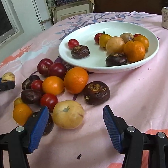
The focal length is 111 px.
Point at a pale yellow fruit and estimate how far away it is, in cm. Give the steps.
Location: (68, 114)
Edge pixels: (52, 114), (84, 114)
Size in the image = 84 - 52 = 32 px
Physical size ~ 4.2 cm
Distance = focal length * physical size / size in the image = 111 * 4.2 / 32 = 14.6 cm
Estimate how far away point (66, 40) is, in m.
0.309
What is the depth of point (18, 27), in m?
1.206
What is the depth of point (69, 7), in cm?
123.1
